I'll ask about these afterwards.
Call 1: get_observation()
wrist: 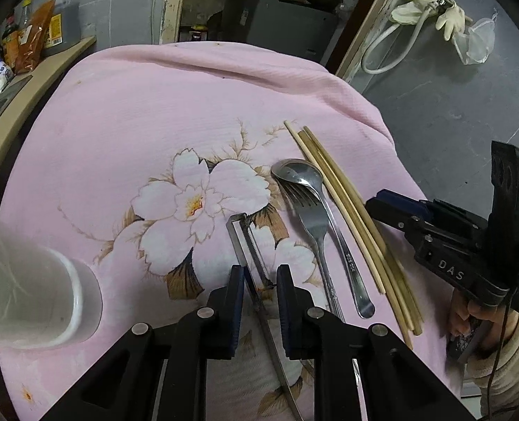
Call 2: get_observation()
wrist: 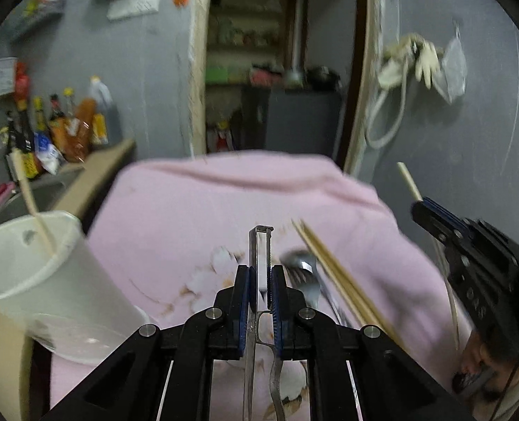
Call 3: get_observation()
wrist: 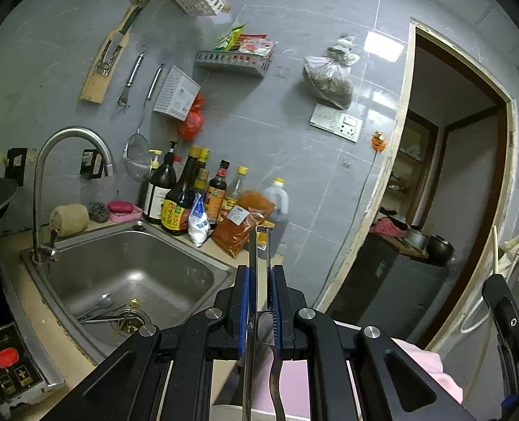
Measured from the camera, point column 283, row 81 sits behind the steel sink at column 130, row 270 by 5 in.
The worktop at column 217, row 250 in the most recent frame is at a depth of 25 in.
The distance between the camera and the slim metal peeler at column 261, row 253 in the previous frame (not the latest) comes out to 5 in.
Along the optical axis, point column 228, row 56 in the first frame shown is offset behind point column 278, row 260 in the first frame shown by 3 in.
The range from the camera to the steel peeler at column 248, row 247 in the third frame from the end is 5 in.
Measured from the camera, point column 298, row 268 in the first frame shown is 5 in away.
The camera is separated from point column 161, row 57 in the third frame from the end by 8 in.
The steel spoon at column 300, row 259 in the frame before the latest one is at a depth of 9 in.
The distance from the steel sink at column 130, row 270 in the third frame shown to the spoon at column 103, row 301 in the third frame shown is 5 in.
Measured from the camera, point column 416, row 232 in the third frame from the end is 5 in away.
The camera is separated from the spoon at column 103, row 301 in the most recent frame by 16 in.
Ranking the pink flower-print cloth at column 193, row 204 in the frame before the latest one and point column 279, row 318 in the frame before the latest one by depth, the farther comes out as the pink flower-print cloth at column 193, row 204 in the frame before the latest one.
